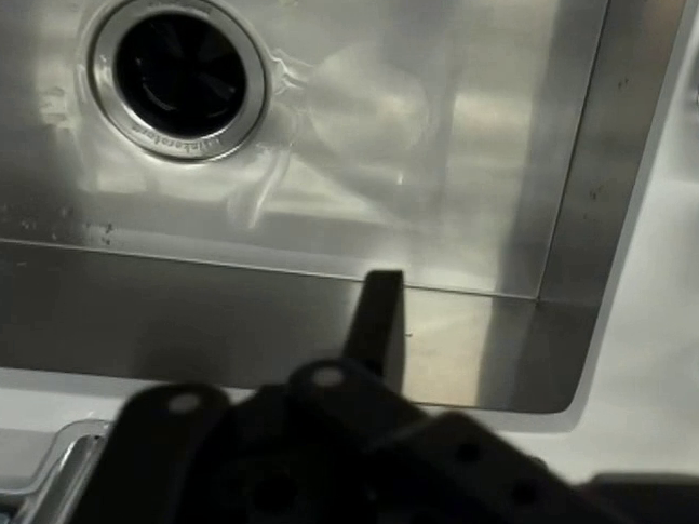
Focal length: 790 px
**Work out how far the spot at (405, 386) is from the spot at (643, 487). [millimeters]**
Around 441 millimeters.

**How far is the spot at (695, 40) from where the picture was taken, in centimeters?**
Around 36.3 centimeters.

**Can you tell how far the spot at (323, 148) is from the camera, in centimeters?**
Around 58.9 centimeters.

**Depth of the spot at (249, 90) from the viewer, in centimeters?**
Around 57.3 centimeters.

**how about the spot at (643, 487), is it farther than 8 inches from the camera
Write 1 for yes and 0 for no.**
0

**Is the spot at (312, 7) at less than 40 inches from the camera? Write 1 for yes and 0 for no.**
1

